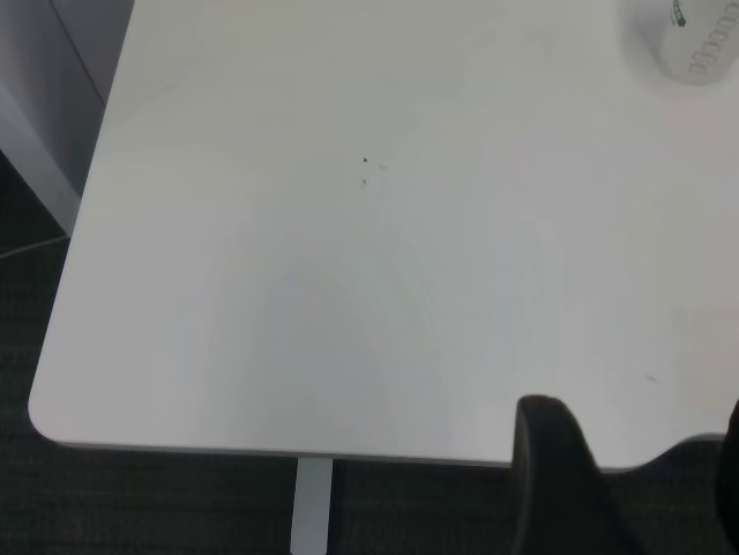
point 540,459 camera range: 10.0 centimeters.
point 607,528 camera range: 8.4 centimeters.
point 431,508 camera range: 124.1 centimeters.
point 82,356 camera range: 49.5 centimeters.
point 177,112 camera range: 59.1 centimeters.
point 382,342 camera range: 49.7 centimeters.
